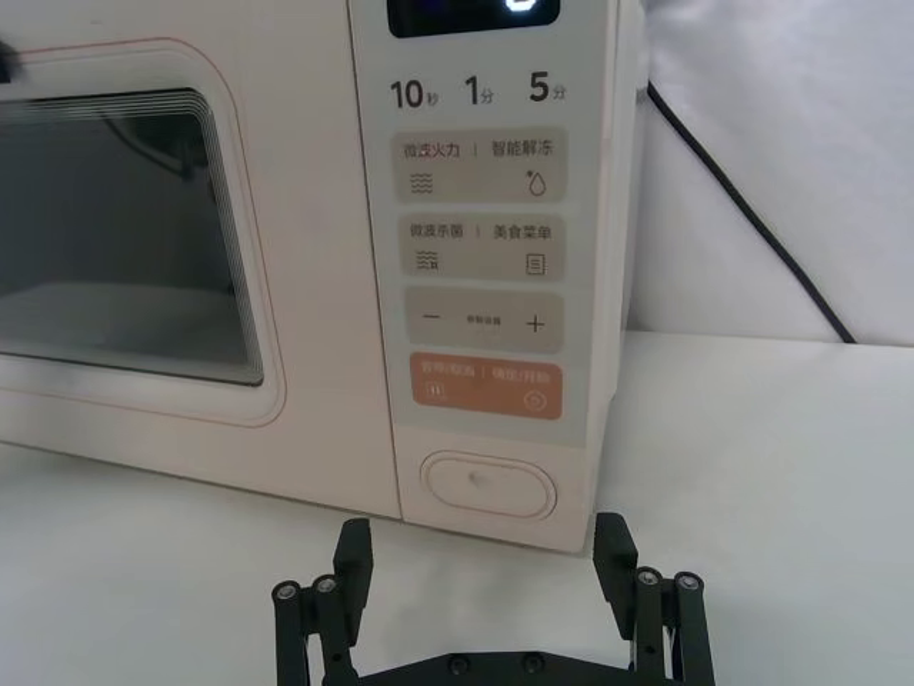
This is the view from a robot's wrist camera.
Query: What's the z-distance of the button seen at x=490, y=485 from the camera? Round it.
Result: approximately 23 cm
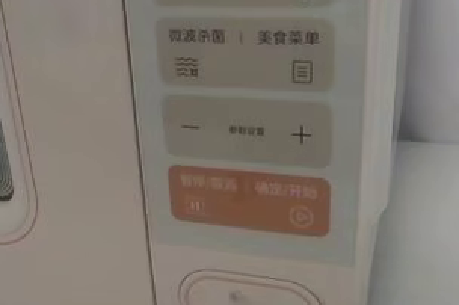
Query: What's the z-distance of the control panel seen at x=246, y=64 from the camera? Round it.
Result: approximately 19 cm
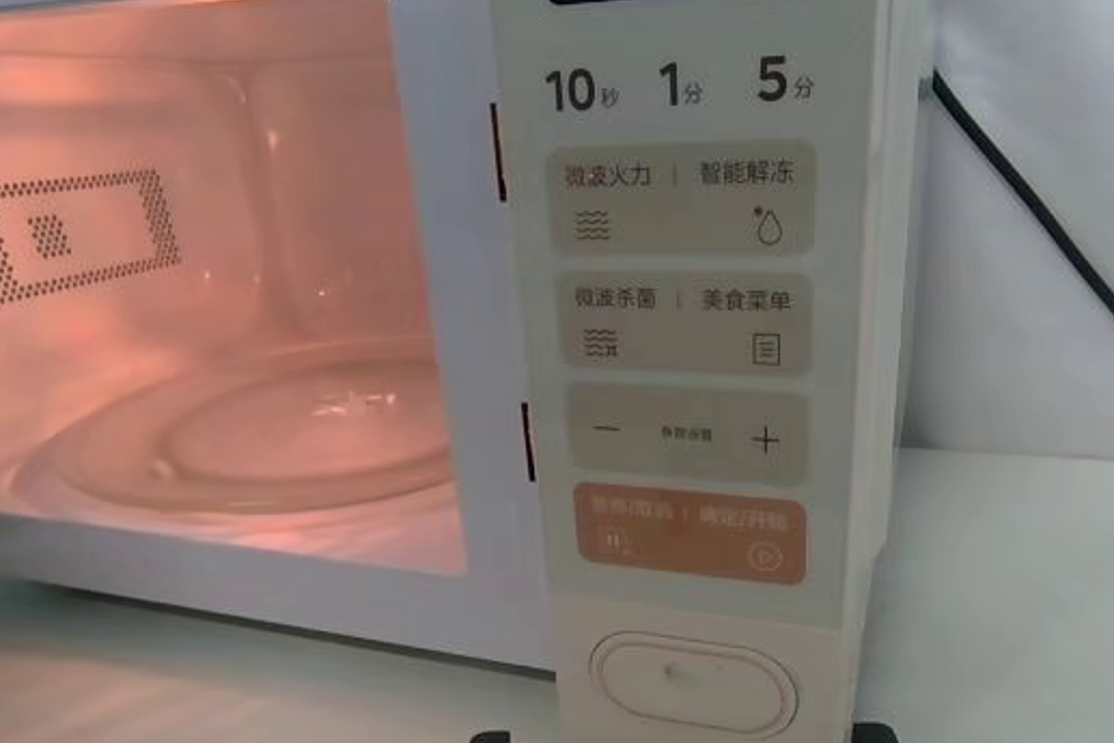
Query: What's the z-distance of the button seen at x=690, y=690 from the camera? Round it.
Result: approximately 23 cm
